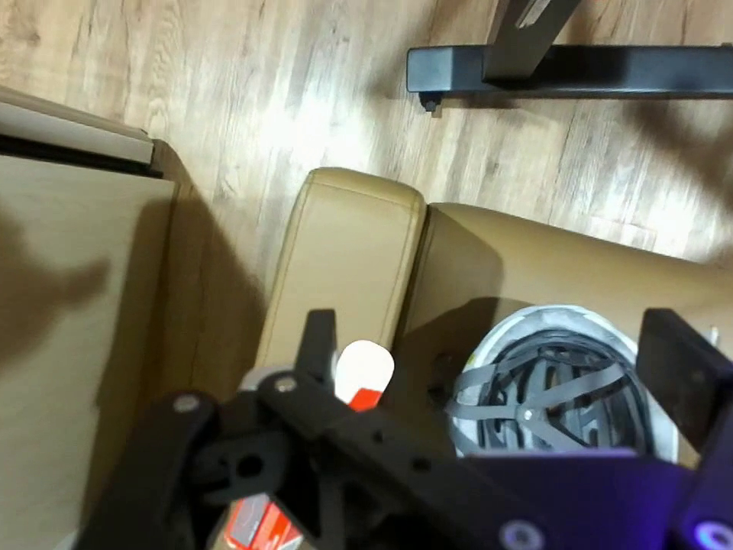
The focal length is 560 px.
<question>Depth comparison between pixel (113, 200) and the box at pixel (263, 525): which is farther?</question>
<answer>Pixel (113, 200), by depth.</answer>
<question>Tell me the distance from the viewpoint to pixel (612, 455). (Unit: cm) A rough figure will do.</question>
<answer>Estimated at 10 cm.</answer>
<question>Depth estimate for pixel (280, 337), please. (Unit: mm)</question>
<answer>I'd estimate 460 mm.</answer>
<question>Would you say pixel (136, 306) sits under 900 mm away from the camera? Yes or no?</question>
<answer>no</answer>
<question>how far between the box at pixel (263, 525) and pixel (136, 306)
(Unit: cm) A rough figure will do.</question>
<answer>Somewhere around 81 cm.</answer>
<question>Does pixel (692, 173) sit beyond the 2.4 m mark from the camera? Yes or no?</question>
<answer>no</answer>
